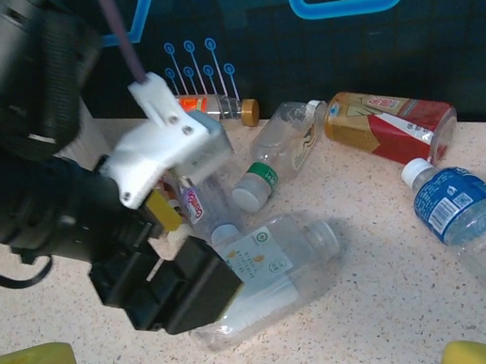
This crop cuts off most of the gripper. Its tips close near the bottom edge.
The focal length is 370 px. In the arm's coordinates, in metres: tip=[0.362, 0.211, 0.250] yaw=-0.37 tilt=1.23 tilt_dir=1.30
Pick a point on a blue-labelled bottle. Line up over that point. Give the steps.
Blue-labelled bottle: pixel (476, 221)
Where the gripper would land: below the image
Error right in the image ≈ 0.146 m
Error up in the image ≈ 0.174 m
Image right, in the arm's axes = (cos(yaw), sin(yaw)) = (cos(-0.37), sin(-0.37)) = (0.932, -0.362)
Image up, in the arm's axes = (-sin(yaw), cos(yaw)) = (0.362, 0.932)
Move = error right × image right + error up × image up = 0.146 × (0.932, -0.362) + 0.174 × (0.362, 0.932) = (0.199, 0.109) m
Goal = tip + move = (0.362, 0.211) + (0.199, 0.109) = (0.561, 0.320) m
Length of the move = √(0.199² + 0.109²) = 0.227 m
Lined up already (within 0.02 m)? 0.227 ≥ 0.02, so no
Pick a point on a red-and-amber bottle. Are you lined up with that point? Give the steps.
Red-and-amber bottle: pixel (390, 118)
Where the gripper would land: below the image
Error right in the image ≈ 0.116 m
Error up in the image ≈ 0.329 m
Image right, in the arm's axes = (cos(yaw), sin(yaw)) = (cos(-0.37), sin(-0.37)) = (0.932, -0.362)
Image up, in the arm's axes = (-sin(yaw), cos(yaw)) = (0.362, 0.932)
Move = error right × image right + error up × image up = 0.116 × (0.932, -0.362) + 0.329 × (0.362, 0.932) = (0.227, 0.265) m
Goal = tip + move = (0.362, 0.211) + (0.227, 0.265) = (0.589, 0.476) m
Length of the move = √(0.227² + 0.265²) = 0.349 m
Lined up (within 0.02 m)? 0.349 ≥ 0.02, so no
